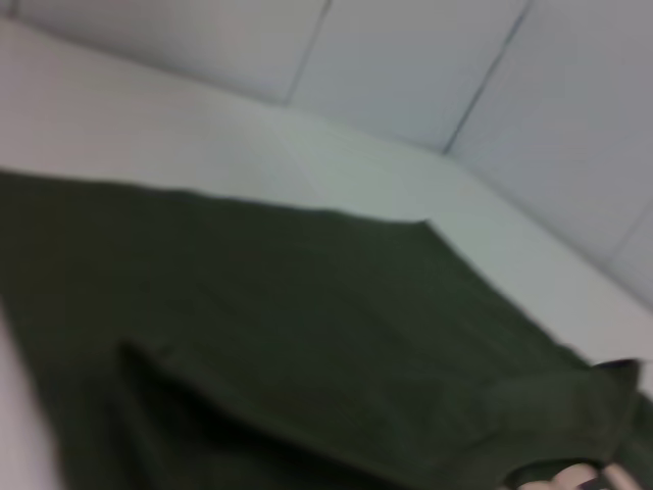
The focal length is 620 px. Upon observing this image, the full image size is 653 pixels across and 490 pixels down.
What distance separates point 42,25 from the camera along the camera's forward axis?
0.728 m

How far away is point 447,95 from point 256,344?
81.6 centimetres

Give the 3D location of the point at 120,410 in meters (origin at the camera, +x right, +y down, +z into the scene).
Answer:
(-0.093, 0.076, 0.294)

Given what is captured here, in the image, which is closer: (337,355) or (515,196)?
(337,355)

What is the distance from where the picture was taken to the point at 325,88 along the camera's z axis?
3.143 ft

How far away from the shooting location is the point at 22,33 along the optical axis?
681 millimetres

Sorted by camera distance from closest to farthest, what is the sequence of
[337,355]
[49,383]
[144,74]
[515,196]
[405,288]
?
[49,383], [337,355], [405,288], [144,74], [515,196]

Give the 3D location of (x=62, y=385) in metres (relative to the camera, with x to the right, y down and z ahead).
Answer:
(-0.120, 0.064, 0.293)

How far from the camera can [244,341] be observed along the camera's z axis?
0.378 metres

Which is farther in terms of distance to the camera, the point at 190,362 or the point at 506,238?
the point at 506,238

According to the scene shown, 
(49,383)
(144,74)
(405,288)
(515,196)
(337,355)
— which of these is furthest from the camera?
(515,196)

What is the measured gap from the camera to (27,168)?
44.0 cm

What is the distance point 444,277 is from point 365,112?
0.495 m

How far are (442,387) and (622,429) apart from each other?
0.164 m

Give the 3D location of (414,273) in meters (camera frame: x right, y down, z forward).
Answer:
(0.088, 0.023, 0.571)

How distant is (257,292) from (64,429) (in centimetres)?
17.4

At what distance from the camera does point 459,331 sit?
0.511 metres

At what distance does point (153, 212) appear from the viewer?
459 millimetres

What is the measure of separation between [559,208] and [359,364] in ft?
2.339

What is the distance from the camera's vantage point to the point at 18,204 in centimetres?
39.7

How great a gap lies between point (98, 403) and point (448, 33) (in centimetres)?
88.4

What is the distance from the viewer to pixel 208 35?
0.828m

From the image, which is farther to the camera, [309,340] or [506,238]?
[506,238]
